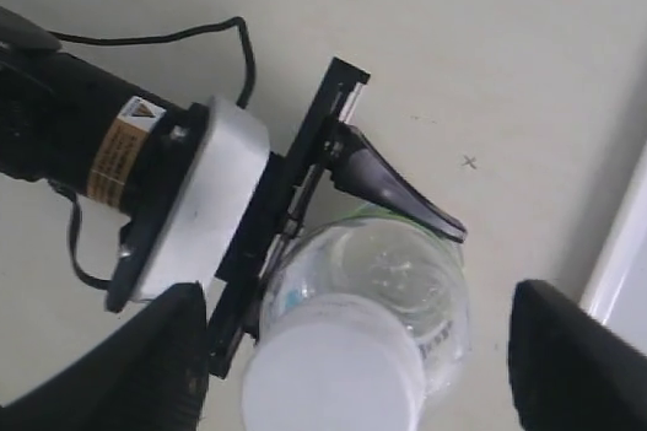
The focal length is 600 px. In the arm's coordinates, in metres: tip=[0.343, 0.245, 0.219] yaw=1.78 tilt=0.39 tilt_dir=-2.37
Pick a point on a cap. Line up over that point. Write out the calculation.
Cap: pixel (333, 386)
Spot straight below the gripper: (374, 306)
Error right in the image ≈ -0.006 m
Error up in the image ≈ -0.014 m
Image right, in the arm's axes = (cos(yaw), sin(yaw)) = (cos(1.78), sin(1.78)) = (-0.208, 0.978)
Image up, in the arm's axes = (-sin(yaw), cos(yaw)) = (-0.978, -0.208)
Move = error right * image right + error up * image up = -0.006 * (-0.208, 0.978) + (-0.014) * (-0.978, -0.208) = (0.015, -0.003) m
Target = tip + move = (0.343, 0.245) + (0.015, -0.003) = (0.358, 0.242) m
Length of the move = sqrt(0.015^2 + (-0.003)^2) = 0.015 m
Lined up to begin with (within 0.02 m)? 0.015 < 0.02, so yes
